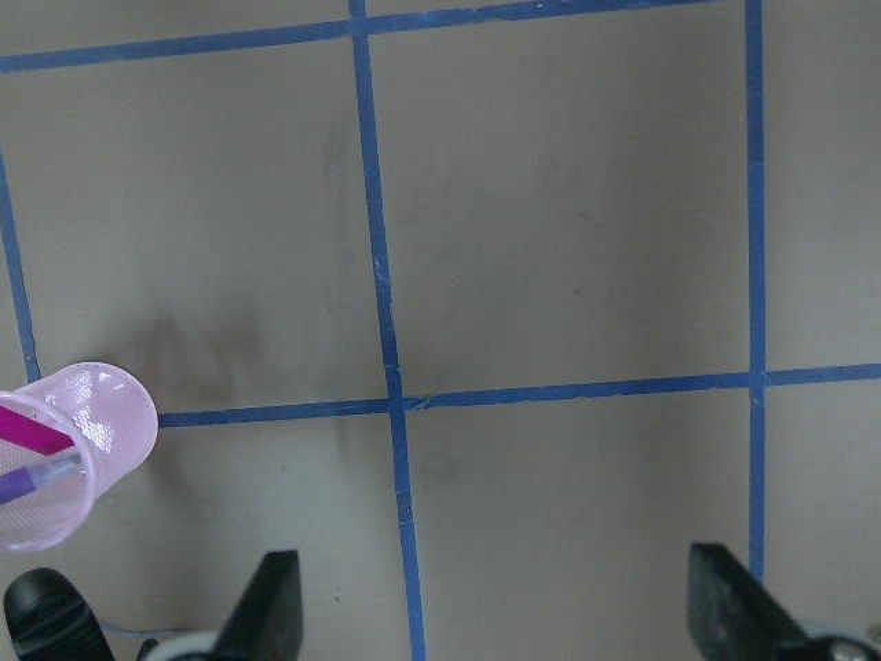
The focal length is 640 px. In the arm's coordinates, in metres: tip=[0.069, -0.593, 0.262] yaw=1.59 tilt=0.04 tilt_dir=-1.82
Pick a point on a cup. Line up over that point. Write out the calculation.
Cup: at (92, 405)
Spot straight below the gripper: (478, 377)
Gap right in the image ≈ -0.228 m
Gap up in the image ≈ -0.003 m
Image right, in the arm's axes = (cos(yaw), sin(yaw)) = (cos(1.59), sin(1.59)) = (-0.019, 1.000)
Image up, in the arm's axes = (-sin(yaw), cos(yaw)) = (-1.000, -0.019)
Move = gap right * image right + gap up * image up = -0.228 * (-0.019, 1.000) + (-0.003) * (-1.000, -0.019) = (0.007, -0.228) m
Target = tip + move = (0.069, -0.593) + (0.007, -0.228) = (0.076, -0.821) m
Length of the move = sqrt(0.007^2 + (-0.228)^2) = 0.228 m
Lined up before moving (within 0.02 m)? 0.228 >= 0.02, so no
